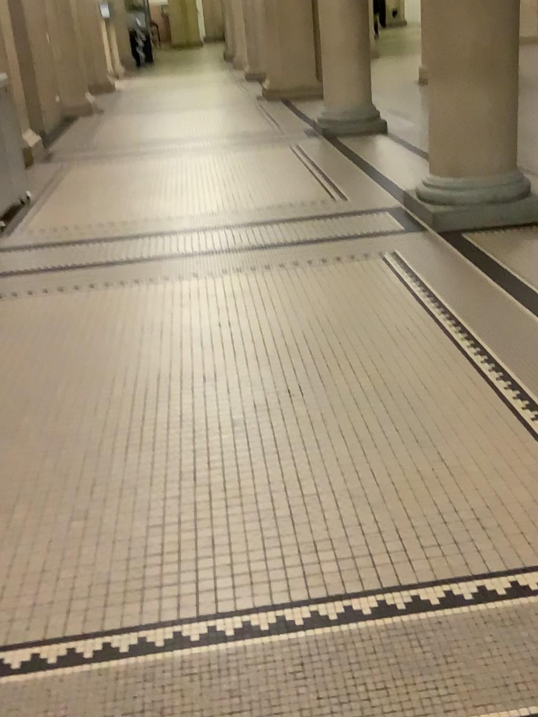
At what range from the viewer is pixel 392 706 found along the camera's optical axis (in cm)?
171

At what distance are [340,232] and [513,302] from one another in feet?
4.91

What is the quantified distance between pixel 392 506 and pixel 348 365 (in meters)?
0.97

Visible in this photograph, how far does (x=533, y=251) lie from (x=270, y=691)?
125 inches

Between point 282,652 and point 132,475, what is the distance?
0.92 meters

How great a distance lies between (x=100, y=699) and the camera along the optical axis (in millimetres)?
1806

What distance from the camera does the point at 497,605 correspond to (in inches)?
76.6

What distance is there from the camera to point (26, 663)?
6.28 ft

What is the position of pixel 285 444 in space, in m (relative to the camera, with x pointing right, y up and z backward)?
(0.05, -0.28, -2.72)

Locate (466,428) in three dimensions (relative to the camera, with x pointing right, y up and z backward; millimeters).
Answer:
(639, -226, -2701)

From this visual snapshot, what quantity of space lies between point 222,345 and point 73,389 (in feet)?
2.11

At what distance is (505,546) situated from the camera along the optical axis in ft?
6.99

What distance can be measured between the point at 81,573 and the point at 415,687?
0.90 m

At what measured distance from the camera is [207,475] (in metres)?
2.59

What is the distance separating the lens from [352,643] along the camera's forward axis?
1881mm

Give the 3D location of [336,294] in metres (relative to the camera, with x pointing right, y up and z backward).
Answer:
(0.33, 0.31, -3.99)

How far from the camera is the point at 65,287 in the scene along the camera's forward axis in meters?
4.53

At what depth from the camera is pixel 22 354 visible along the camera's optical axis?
3660 mm
